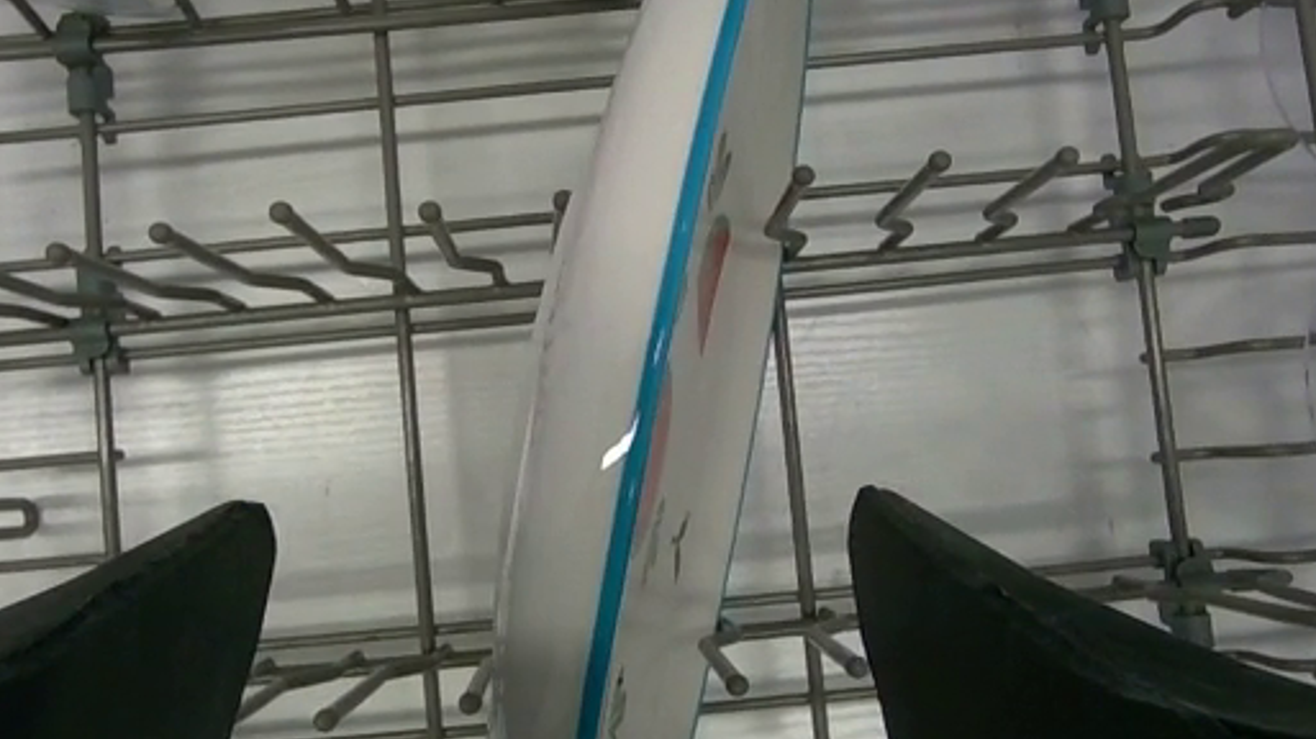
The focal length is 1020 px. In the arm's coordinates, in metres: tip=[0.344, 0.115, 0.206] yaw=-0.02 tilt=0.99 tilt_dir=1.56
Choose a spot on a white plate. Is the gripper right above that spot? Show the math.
White plate: at (655, 316)
Where the gripper would land: (559, 518)
Offset right in the picture ~ 0.012 m
Offset up in the picture ~ 0.020 m
Picture right, in the arm's axes = (cos(yaw), sin(yaw)) = (cos(-0.02), sin(-0.02)) = (1.000, -0.020)
Picture up, in the arm's axes = (-sin(yaw), cos(yaw)) = (0.020, 1.000)
Move = offset right * picture right + offset up * picture up = 0.012 * (1.000, -0.020) + 0.020 * (0.020, 1.000) = (0.012, 0.020) m
Target = tip + move = (0.344, 0.115) + (0.012, 0.020) = (0.356, 0.135) m
Distance to move = sqrt(0.012**2 + 0.020**2) = 0.023 m
Lined up (within 0.02 m)? 0.023 >= 0.02, so no
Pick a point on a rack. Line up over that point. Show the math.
Rack: at (96, 309)
Where the gripper would land: (559, 518)
Offset right in the picture ~ -0.141 m
Offset up in the picture ~ 0.059 m
Picture right, in the arm's axes = (cos(yaw), sin(yaw)) = (cos(-0.02), sin(-0.02)) = (1.000, -0.020)
Picture up, in the arm's axes = (-sin(yaw), cos(yaw)) = (0.020, 1.000)
Move = offset right * picture right + offset up * picture up = -0.141 * (1.000, -0.020) + 0.059 * (0.020, 1.000) = (-0.140, 0.062) m
Target = tip + move = (0.344, 0.115) + (-0.140, 0.062) = (0.204, 0.177) m
Distance to move = sqrt((-0.140)**2 + 0.062**2) = 0.153 m
Lined up before moving (within 0.02 m)? 0.153 >= 0.02, so no
